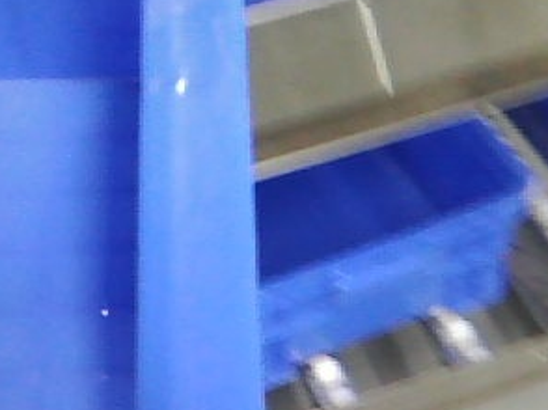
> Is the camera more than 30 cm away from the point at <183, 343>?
No
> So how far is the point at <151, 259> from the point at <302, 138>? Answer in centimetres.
About 37.6 cm apart.
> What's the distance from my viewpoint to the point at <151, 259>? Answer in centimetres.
The camera is 10.7 cm from the point at <151, 259>.
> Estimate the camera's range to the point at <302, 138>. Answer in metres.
About 0.480 m from the camera.
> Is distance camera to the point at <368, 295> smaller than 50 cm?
No
